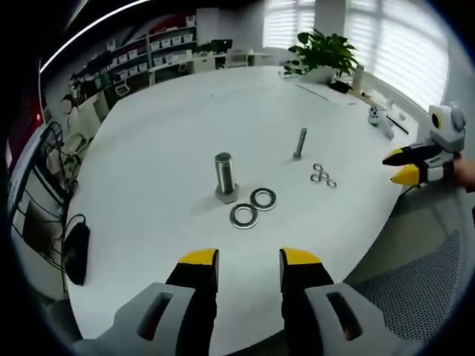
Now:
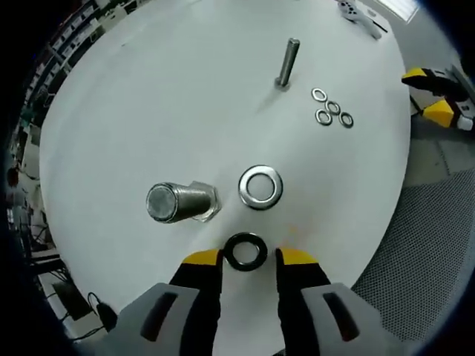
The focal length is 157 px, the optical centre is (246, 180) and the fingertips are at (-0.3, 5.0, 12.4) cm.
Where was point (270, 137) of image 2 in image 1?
[279, 178]
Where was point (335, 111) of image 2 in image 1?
[325, 177]
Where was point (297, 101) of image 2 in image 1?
[302, 167]
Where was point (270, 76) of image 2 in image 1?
[292, 151]
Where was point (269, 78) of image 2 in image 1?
[290, 152]
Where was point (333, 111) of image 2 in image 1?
[323, 177]
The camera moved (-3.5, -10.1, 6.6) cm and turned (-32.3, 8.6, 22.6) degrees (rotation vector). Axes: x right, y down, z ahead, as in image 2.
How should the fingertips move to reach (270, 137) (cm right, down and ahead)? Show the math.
Match in image 1: (279, 178)
Lens distortion: small
Corrected for the turn = (279, 178) rotated by (32.3, -8.6, -22.6) degrees = (235, 70)
Shift in y = 70 - 137 = -67 px
Pixels from centre = 70 - 180 = -110 px
Depth = (focal length × move down - pixels from centre × move ahead) / shift = (157 × (-10.1) - (-110) × 6.6) / (-67) = (-1585.7 - (-726)) / (-67) = -859.7 / (-67) = 12.8 cm
Right of the camera = (x - centre x) × depth / focal length = (270 - 246) × 12.8 / 157 = 2.0 cm
Down from the camera = (y - centre y) × depth / focal length = (137 - 180) × 12.8 / 157 = -3.5 cm
From the fingertips = (right, down, depth) - fingertips = (2.0, -3.5, 12.8) - (-0.3, 5.0, 12.4) = (2.3, -8.5, 0.4) cm
Is that point where the fingertips would close? no
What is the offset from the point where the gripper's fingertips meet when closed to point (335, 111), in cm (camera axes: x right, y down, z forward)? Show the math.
Match in image 1: (325, 177)
Lens distortion: too large to triangulate
Depth by eye ≈ 13.8 cm
Right of the camera ≈ 9.6 cm
Down from the camera ≈ -7.4 cm
From the fingertips = (right, down, depth) - fingertips = (9.6, -7.4, 13.8) - (-0.3, 5.0, 12.4) = (9.9, -12.4, 1.4) cm
Is that point where the fingertips would close? no
